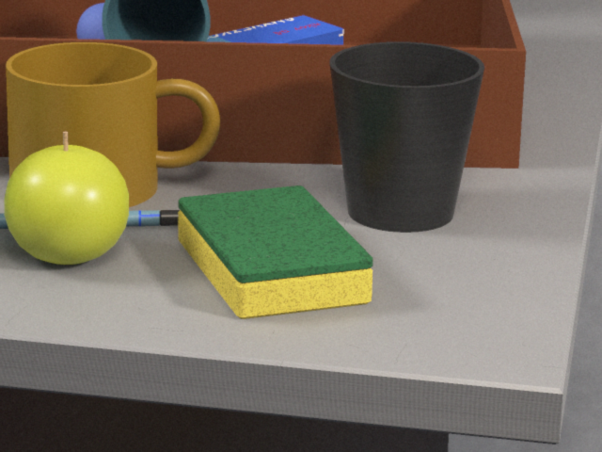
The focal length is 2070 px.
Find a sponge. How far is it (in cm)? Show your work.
Location: (275, 251)
Endpoints: (194, 260), (359, 243)
Size in pixels = √((359 − 194)² + (260 − 243)²) = 166 px
Physical size ≈ 9.3 cm
Depth = focal length × physical size / size in pixels = 2070 × 9.3 / 166 = 116.0 cm
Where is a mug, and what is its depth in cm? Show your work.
Location: (100, 108)
Endpoints: (7, 97), (210, 146)
Size in pixels = √((210 − 7)² + (146 − 97)²) = 209 px
Physical size ≈ 12.1 cm
Depth = focal length × physical size / size in pixels = 2070 × 12.1 / 209 = 119.8 cm
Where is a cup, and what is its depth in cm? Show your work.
Location: (403, 131)
Endpoints: (406, 42), (406, 232)
Size in pixels = 232 − 42 = 190 px
Physical size ≈ 11.5 cm
Depth = focal length × physical size / size in pixels = 2070 × 11.5 / 190 = 125.3 cm
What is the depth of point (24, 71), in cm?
122.2
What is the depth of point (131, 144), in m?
1.186
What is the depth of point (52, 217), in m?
1.083
